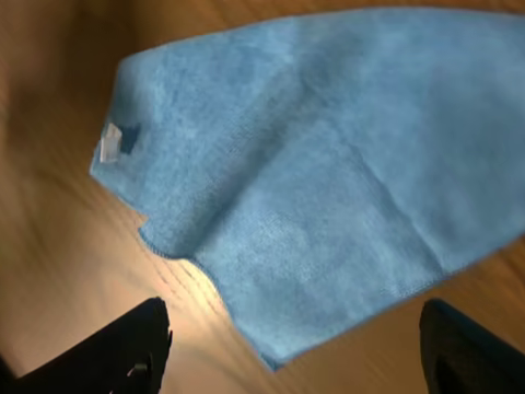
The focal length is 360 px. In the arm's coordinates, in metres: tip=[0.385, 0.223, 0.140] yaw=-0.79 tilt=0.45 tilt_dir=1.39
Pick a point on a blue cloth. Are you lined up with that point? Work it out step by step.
Blue cloth: pixel (364, 140)
Spot straight below the gripper: (349, 233)
Offset right in the image ≈ 0.009 m
Offset up in the image ≈ 0.062 m
Image right, in the arm's axes = (cos(yaw), sin(yaw)) = (cos(-0.79), sin(-0.79)) = (0.704, -0.710)
Image up, in the arm's axes = (-sin(yaw), cos(yaw)) = (0.710, 0.704)
Move = offset right × image right + offset up × image up = 0.009 × (0.704, -0.710) + 0.062 × (0.710, 0.704) = (0.050, 0.037) m
Goal = tip + move = (0.385, 0.223) + (0.050, 0.037) = (0.435, 0.260) m
Length of the move = √(0.050² + 0.037²) = 0.062 m
Lined up (within 0.02 m)? 0.062 ≥ 0.02, so no
